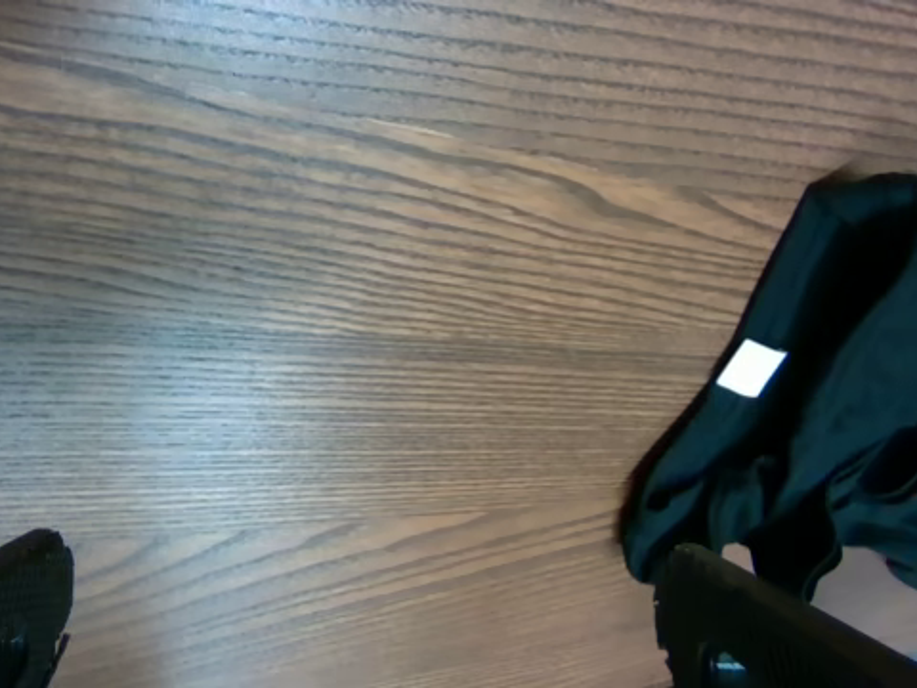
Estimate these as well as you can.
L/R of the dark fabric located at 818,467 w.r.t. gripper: right
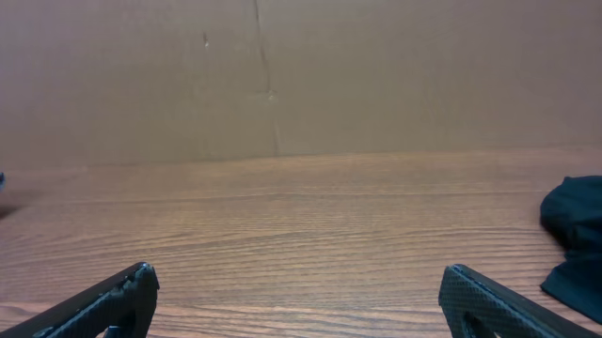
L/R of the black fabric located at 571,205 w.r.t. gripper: right
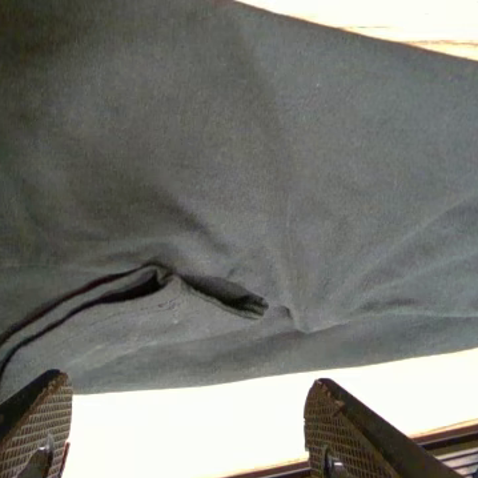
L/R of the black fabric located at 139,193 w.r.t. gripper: left
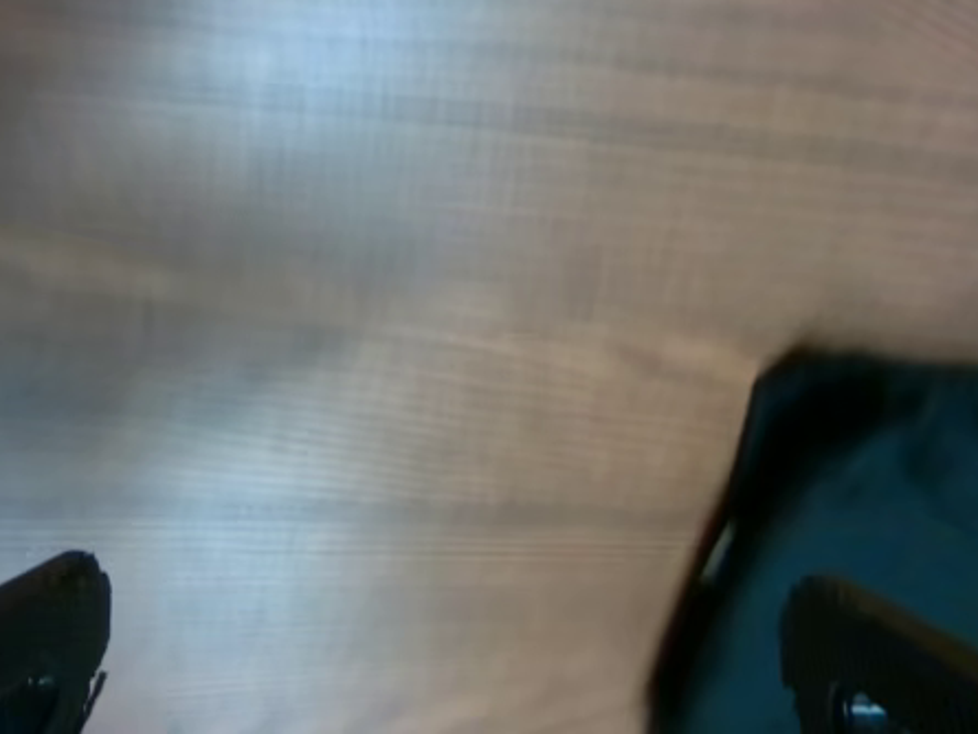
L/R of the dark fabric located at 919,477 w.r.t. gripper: right
